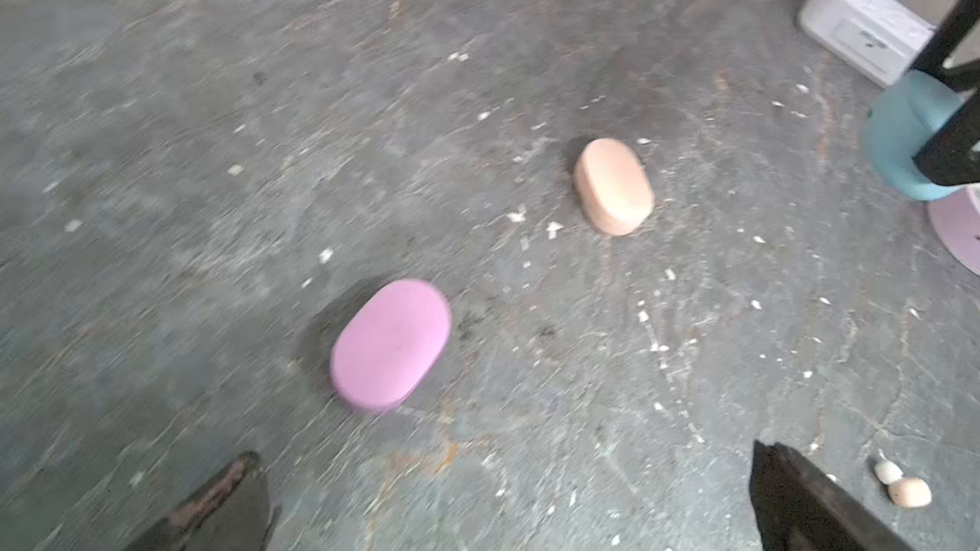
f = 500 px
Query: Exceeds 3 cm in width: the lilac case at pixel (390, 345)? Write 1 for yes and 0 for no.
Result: 1
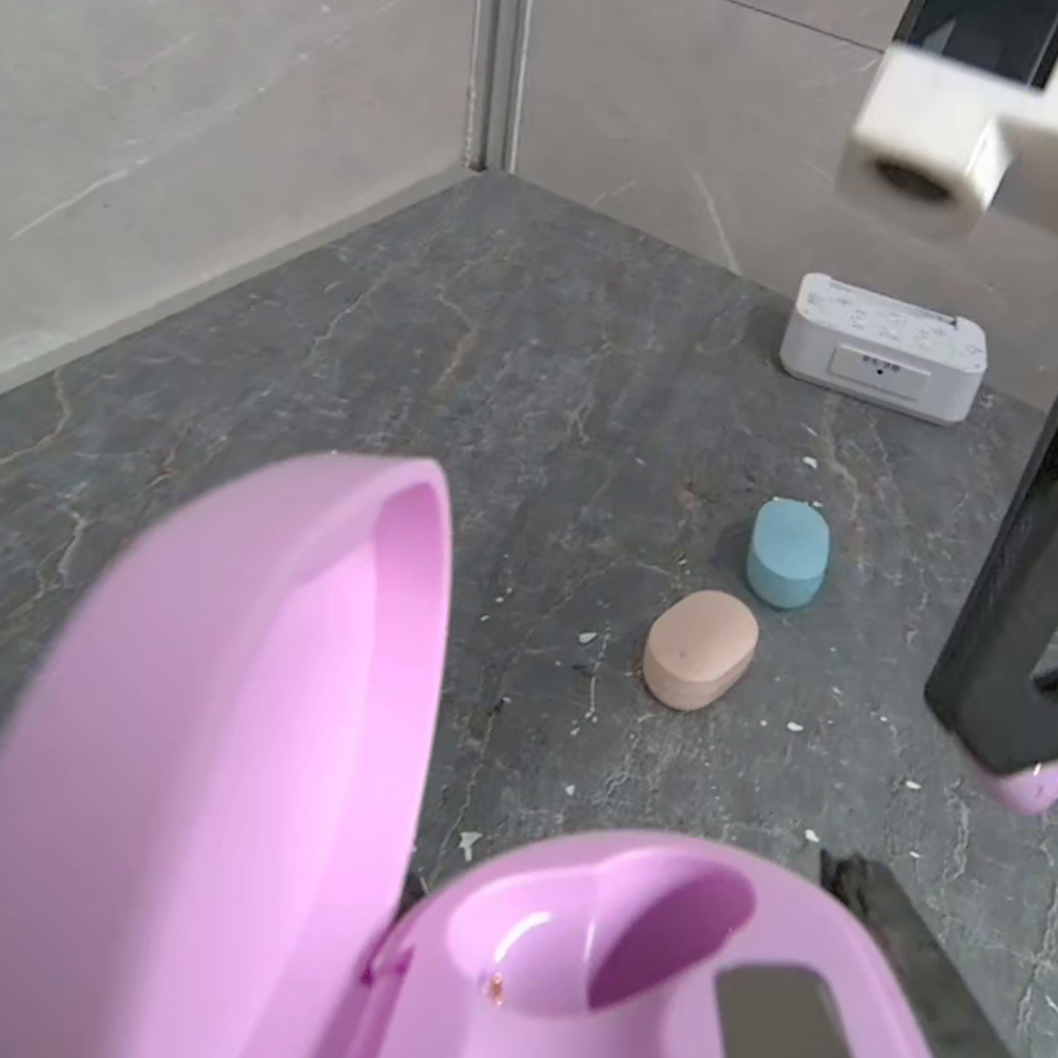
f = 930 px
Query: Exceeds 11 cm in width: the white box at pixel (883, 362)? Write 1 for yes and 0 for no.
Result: 0
